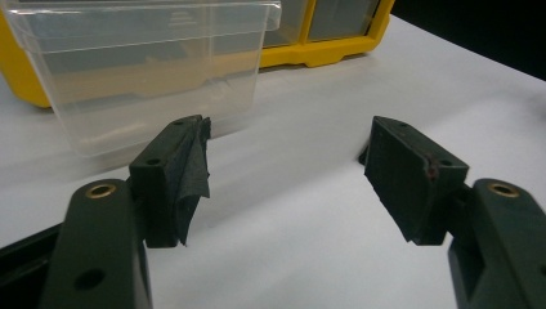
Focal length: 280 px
In this image, the depth of pixel (48, 63) is roughly 0.11 m.
The vector from pixel (339, 285) to pixel (133, 169) has a length of 0.12 m.
The z-distance from the camera to pixel (56, 81) is 0.12 m.
Comparing how far pixel (323, 292) and pixel (130, 169) are from the camera, the farther is pixel (323, 292).
